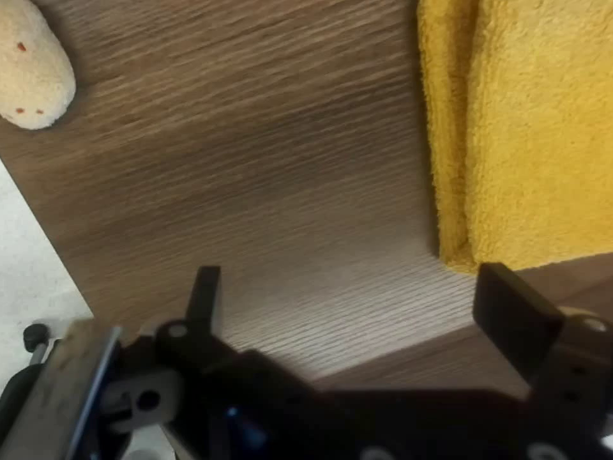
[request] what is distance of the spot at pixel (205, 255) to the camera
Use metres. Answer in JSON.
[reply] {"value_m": 0.267}
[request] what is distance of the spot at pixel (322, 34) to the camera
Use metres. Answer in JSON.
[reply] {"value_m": 0.230}
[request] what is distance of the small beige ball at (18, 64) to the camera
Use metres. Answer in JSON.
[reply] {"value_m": 0.181}
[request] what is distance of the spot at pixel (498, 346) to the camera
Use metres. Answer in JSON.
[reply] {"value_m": 0.152}
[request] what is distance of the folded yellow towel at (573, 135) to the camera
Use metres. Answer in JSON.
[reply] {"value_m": 0.248}
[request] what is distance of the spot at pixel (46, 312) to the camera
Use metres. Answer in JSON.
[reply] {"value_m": 0.975}
